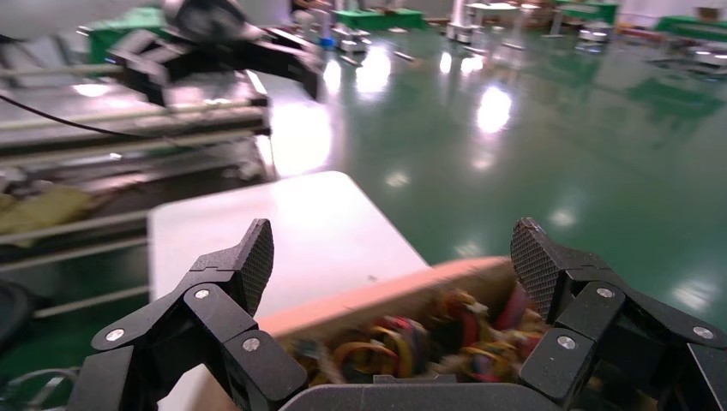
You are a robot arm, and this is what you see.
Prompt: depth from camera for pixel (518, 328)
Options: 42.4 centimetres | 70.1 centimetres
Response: 42.4 centimetres

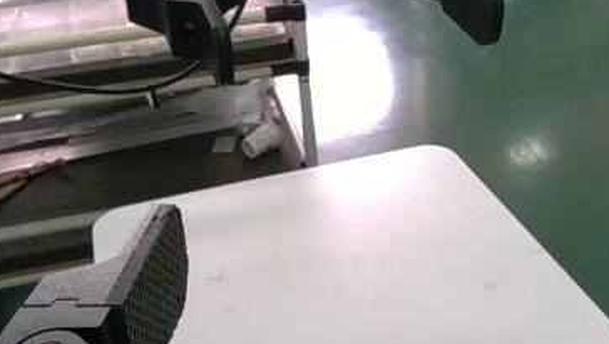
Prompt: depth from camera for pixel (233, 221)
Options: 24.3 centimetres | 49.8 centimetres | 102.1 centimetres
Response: 102.1 centimetres

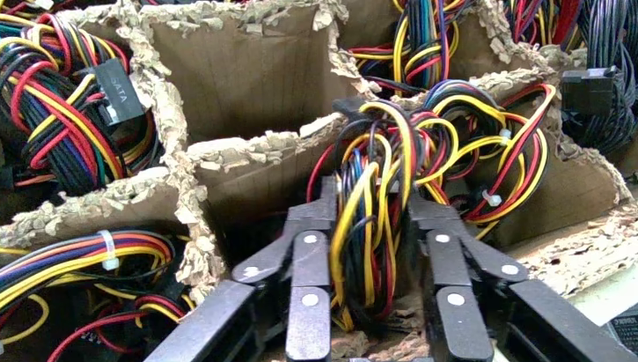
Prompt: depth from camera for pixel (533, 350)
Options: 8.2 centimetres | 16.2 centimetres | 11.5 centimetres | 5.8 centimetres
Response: 8.2 centimetres

